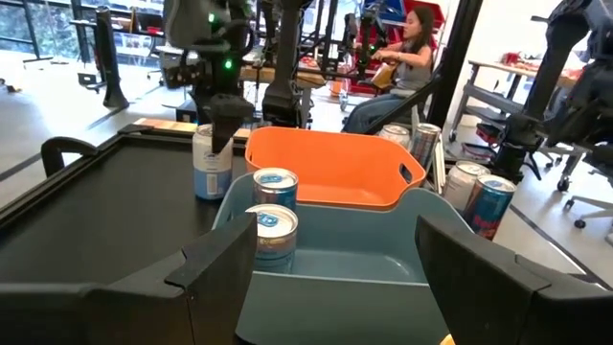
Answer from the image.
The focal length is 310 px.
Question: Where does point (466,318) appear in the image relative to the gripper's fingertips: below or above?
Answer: In the image, point (466,318) is below the gripper's fingertips.

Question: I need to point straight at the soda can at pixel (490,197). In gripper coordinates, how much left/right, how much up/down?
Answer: It's 246 mm to the right and 124 mm down in the gripper's frame.

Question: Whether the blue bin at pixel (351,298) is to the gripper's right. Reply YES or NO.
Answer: YES

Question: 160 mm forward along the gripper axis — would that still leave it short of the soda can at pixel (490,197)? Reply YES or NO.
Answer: YES

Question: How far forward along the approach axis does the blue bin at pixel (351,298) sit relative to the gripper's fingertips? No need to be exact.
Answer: Approx. 119 mm.

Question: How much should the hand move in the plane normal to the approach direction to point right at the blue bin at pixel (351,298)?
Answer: Aligning the claw with the blue bin at pixel (351,298) in the gripper frame takes 26 mm to the right and 136 mm down.

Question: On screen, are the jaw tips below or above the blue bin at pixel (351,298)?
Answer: In the image, the jaw tips are above the blue bin at pixel (351,298).

